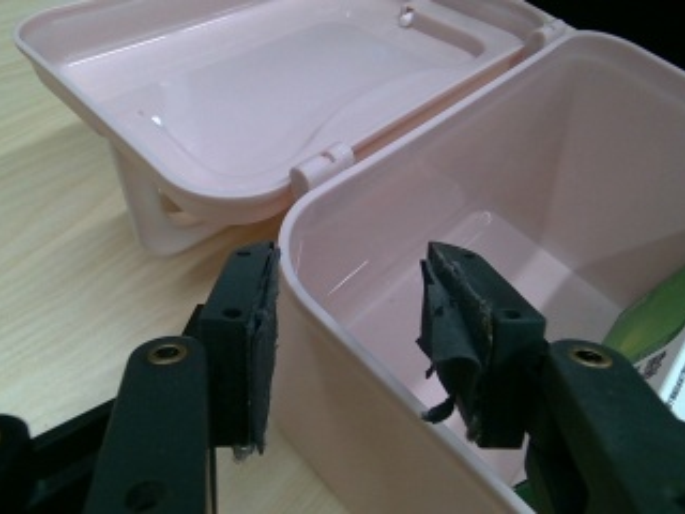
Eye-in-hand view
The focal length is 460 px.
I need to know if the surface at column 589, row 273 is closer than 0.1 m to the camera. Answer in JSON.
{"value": false}
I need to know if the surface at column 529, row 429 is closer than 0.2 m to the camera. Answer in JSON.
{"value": true}
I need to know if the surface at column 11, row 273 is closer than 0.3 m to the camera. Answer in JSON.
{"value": true}
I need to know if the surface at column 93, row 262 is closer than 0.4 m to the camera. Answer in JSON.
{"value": true}
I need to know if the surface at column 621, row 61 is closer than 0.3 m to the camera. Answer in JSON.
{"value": true}
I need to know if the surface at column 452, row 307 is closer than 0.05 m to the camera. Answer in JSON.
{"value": false}
